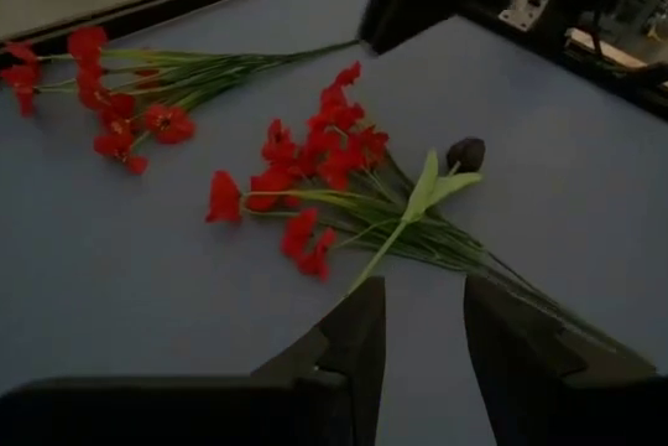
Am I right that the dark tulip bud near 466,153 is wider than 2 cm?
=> yes
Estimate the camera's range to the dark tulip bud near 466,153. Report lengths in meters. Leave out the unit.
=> 0.376
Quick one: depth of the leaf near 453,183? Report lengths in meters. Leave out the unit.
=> 0.350
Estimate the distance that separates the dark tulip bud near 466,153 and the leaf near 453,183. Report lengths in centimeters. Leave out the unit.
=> 4.5
